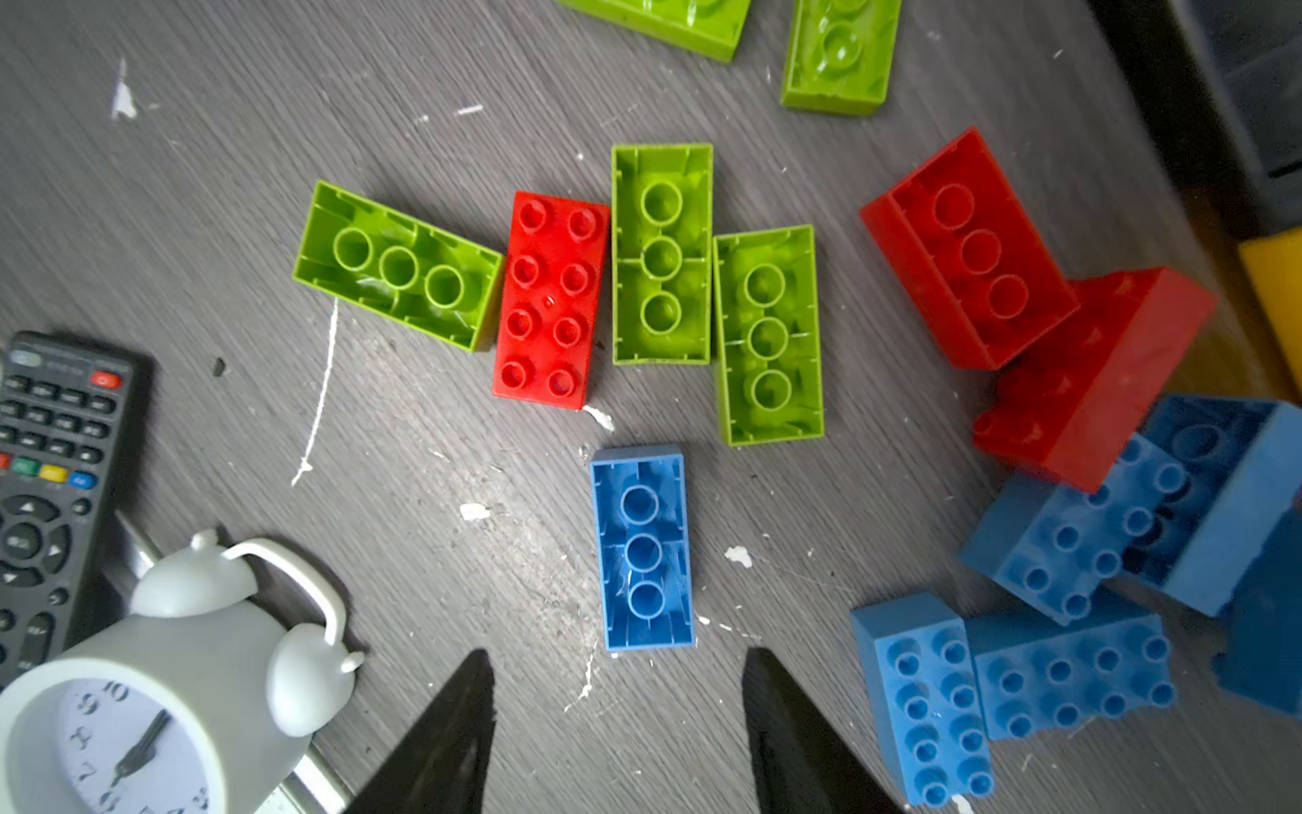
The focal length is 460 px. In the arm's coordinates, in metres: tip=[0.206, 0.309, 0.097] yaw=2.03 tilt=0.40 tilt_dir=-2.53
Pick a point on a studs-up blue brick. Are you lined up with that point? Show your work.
Studs-up blue brick: at (915, 656)
Where the gripper would land: (630, 552)
Offset right in the picture ~ 0.099 m
Offset up in the picture ~ -0.034 m
Picture right, in the arm's axes = (cos(yaw), sin(yaw)) = (cos(2.03), sin(2.03)) = (-0.443, 0.896)
Picture up, in the arm's axes = (-sin(yaw), cos(yaw)) = (-0.896, -0.443)
Move = offset right * picture right + offset up * picture up = 0.099 * (-0.443, 0.896) + (-0.034) * (-0.896, -0.443) = (-0.013, 0.104) m
Target = tip + move = (0.206, 0.309) + (-0.013, 0.104) = (0.193, 0.413) m
Distance to move = sqrt((-0.013)**2 + 0.104**2) = 0.105 m
Lined up (within 0.02 m)? 0.105 >= 0.02, so no
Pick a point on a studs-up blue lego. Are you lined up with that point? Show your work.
Studs-up blue lego: at (1051, 538)
Where the gripper would land: (630, 552)
Offset right in the picture ~ 0.140 m
Offset up in the picture ~ 0.006 m
Picture right, in the arm's axes = (cos(yaw), sin(yaw)) = (cos(2.03), sin(2.03)) = (-0.443, 0.896)
Picture up, in the arm's axes = (-sin(yaw), cos(yaw)) = (-0.896, -0.443)
Move = offset right * picture right + offset up * picture up = 0.140 * (-0.443, 0.896) + 0.006 * (-0.896, -0.443) = (-0.067, 0.123) m
Target = tip + move = (0.206, 0.309) + (-0.067, 0.123) = (0.139, 0.432) m
Distance to move = sqrt((-0.067)**2 + 0.123**2) = 0.140 m
Lined up (within 0.02 m)? 0.140 >= 0.02, so no
